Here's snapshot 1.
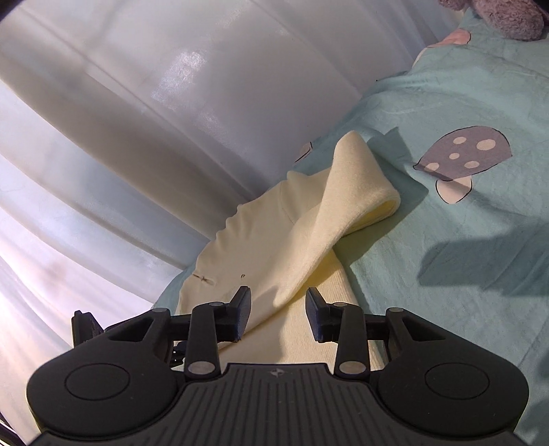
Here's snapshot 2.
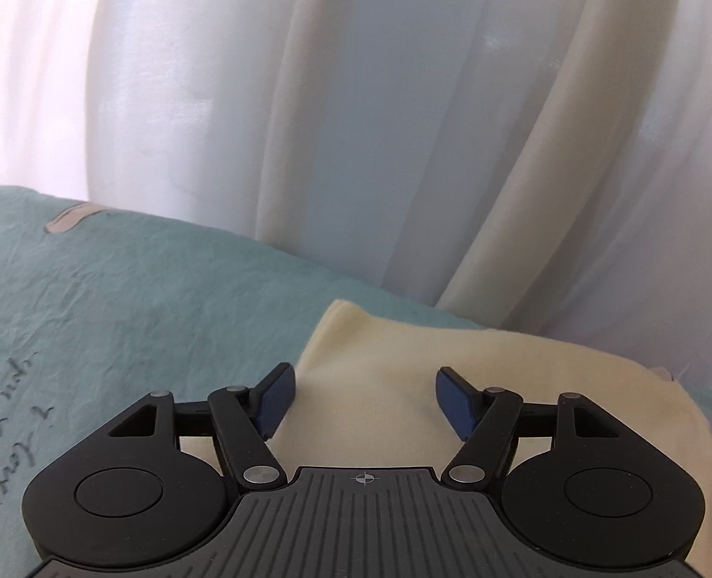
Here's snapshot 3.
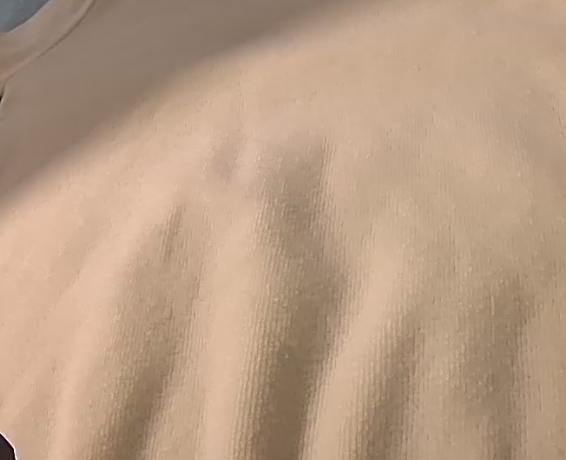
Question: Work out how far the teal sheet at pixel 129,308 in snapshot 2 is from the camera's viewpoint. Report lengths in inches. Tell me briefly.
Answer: Its depth is about 7.2 inches.

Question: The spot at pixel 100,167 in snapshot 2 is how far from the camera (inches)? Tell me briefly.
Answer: Somewhere near 10.6 inches.

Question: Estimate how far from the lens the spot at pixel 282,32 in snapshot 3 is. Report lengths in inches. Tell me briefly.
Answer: I'd estimate 15.2 inches.

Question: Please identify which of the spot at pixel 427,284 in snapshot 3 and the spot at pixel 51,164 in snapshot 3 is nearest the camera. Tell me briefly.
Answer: Should be the spot at pixel 427,284 in snapshot 3.

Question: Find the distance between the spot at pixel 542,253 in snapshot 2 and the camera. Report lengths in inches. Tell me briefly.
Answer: Roughly 10.1 inches from the viewpoint.

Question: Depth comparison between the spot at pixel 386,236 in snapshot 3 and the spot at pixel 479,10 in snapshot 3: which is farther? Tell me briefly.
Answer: The spot at pixel 479,10 in snapshot 3 is deeper.

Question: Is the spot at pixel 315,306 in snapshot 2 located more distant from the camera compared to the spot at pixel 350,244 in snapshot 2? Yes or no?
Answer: no

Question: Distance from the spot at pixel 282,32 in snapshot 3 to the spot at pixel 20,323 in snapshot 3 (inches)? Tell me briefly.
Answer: Straight line: 8.7 inches.

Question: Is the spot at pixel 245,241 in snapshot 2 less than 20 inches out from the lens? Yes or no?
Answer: yes

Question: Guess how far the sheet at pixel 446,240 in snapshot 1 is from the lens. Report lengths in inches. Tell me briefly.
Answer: It's 6.3 inches away.

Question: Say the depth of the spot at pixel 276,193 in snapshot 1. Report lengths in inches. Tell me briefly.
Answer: 16.9 inches, roughly.

